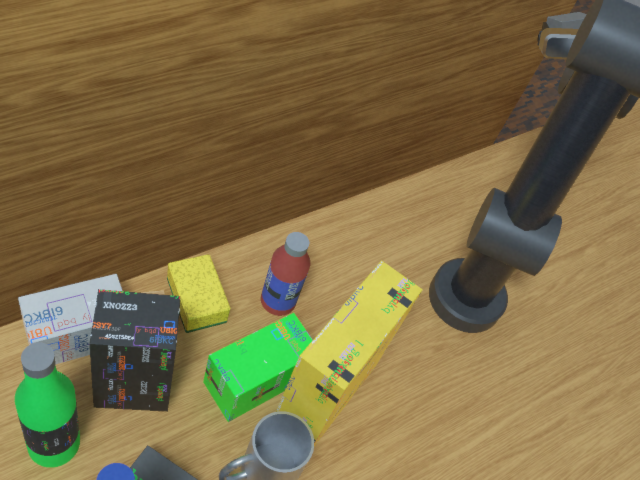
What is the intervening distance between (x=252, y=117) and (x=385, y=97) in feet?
1.171

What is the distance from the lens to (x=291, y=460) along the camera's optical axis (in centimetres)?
96.1

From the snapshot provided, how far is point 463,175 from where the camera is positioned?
131.2cm

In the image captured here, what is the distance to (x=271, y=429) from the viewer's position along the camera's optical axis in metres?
0.925

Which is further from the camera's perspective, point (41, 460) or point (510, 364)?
point (510, 364)

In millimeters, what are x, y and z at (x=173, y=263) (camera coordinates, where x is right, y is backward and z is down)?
(-199, -1046, 32)

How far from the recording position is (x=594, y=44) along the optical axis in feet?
2.688

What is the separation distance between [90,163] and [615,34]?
2.966 ft

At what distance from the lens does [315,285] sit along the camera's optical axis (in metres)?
1.122

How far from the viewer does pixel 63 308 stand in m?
0.937

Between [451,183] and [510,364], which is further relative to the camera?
[451,183]

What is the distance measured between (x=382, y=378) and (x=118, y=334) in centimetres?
39.2

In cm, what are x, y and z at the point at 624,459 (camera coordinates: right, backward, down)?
(42.2, -106.6, 30.4)

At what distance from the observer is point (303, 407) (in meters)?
0.889

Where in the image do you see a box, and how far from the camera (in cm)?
[255,366], 94.0 cm

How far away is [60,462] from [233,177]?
853 mm

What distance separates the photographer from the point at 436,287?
1125 millimetres

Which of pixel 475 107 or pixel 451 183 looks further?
pixel 475 107
